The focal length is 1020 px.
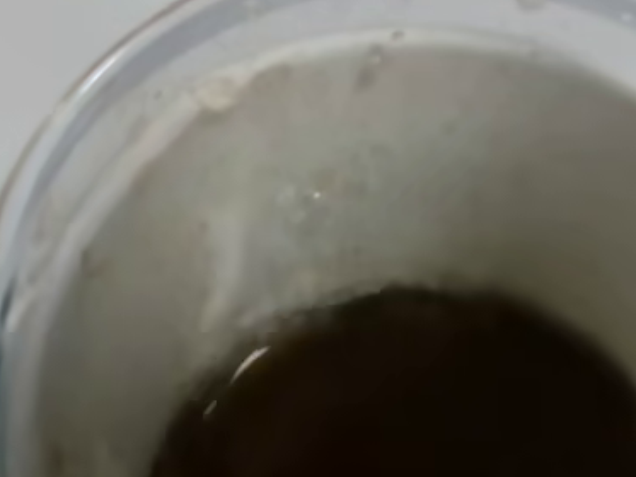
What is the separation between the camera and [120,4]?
0.403 metres

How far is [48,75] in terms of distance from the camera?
0.380m

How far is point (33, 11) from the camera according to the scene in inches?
15.63

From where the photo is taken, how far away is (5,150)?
0.359 metres

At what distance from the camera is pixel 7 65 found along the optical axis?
15.00 inches
